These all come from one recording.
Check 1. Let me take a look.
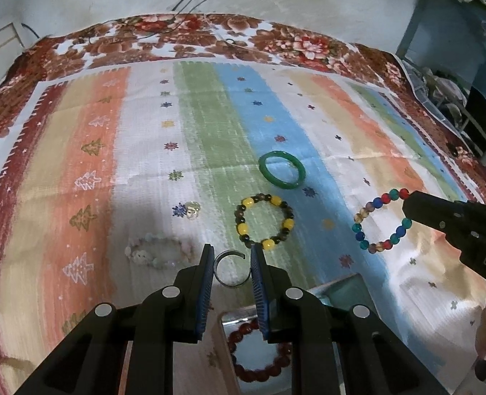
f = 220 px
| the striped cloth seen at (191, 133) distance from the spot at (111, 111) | 0.179 m. |
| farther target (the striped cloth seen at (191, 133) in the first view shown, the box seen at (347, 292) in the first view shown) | The striped cloth. |
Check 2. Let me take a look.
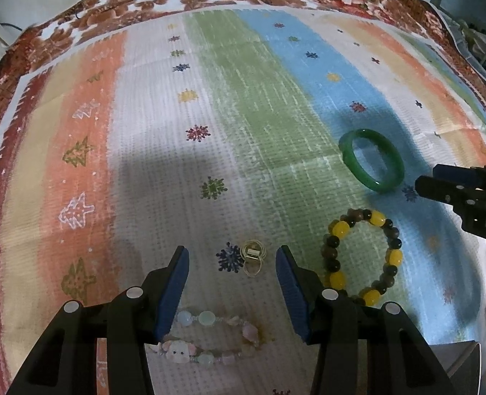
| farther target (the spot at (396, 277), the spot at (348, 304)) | The spot at (396, 277). |
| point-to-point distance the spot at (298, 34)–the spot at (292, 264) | 0.387 m. |
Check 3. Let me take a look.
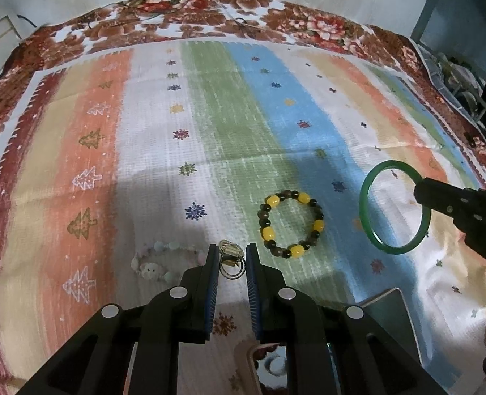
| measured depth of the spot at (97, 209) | 0.210 m. |
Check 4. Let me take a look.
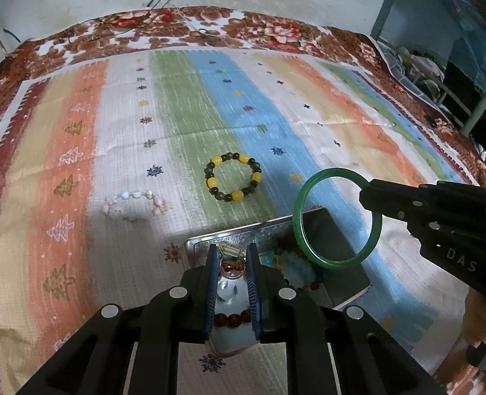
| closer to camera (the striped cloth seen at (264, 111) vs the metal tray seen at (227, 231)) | The metal tray. |
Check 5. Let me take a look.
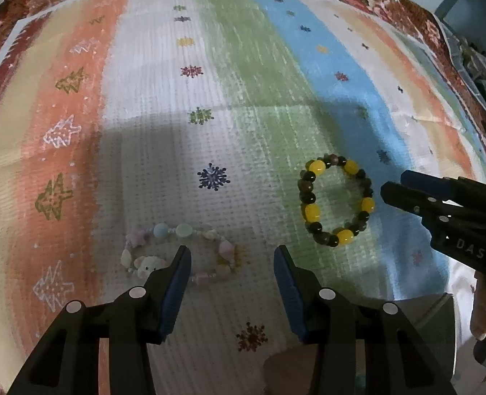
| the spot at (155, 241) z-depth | 0.136 m. |
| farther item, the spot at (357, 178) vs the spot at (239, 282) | The spot at (357, 178). |
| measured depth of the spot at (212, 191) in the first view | 0.294 m. |
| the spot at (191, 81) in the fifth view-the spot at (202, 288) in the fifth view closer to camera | The spot at (202, 288) in the fifth view. |
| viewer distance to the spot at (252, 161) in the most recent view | 0.172 m. |
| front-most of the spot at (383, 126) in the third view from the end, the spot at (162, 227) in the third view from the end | The spot at (162, 227) in the third view from the end. |
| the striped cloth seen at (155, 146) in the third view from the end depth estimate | 0.268 m. |
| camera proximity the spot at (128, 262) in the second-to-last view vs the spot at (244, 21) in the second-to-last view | The spot at (128, 262) in the second-to-last view. |
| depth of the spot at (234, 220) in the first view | 0.276 m. |
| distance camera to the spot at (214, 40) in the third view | 0.476 m. |
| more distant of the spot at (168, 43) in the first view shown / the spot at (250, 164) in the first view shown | The spot at (168, 43) in the first view shown. |
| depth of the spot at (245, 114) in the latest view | 0.187 m. |
